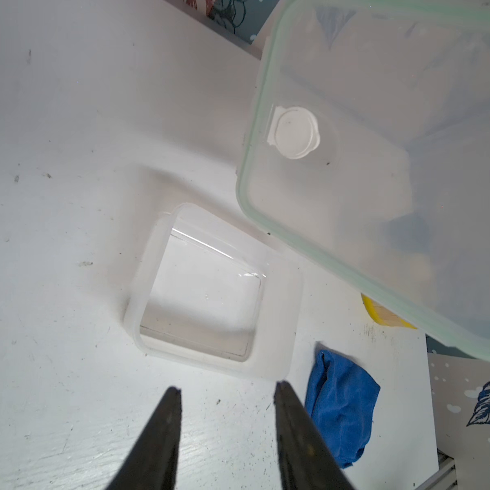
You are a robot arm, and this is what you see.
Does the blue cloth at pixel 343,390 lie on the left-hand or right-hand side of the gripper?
Right.
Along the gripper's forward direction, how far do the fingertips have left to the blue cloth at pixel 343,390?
8.8 inches.
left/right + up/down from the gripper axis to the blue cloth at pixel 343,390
Right: 7.4 inches and down: 11.9 inches.
